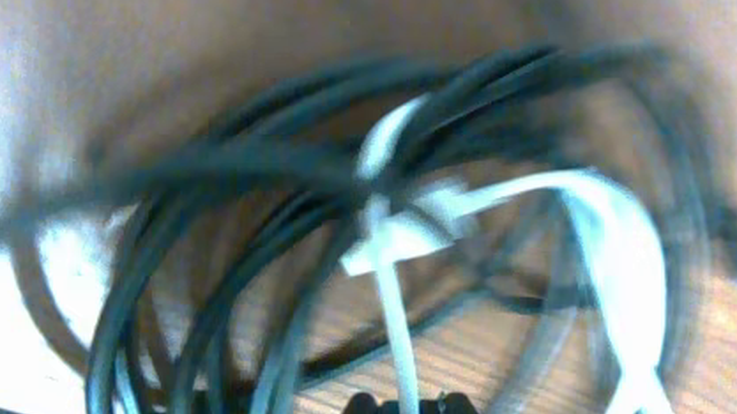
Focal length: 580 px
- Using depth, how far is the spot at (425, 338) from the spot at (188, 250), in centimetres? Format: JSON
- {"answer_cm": 6.2}
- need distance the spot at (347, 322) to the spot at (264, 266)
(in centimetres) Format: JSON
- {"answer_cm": 2.8}
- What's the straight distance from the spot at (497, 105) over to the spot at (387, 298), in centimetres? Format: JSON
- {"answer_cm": 5.1}
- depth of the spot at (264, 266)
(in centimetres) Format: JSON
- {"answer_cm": 11.8}
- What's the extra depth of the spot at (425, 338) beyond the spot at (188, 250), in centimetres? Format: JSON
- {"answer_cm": 2.8}
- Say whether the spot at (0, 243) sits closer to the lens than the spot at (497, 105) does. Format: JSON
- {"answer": true}
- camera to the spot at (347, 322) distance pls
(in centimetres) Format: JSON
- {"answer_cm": 13.4}
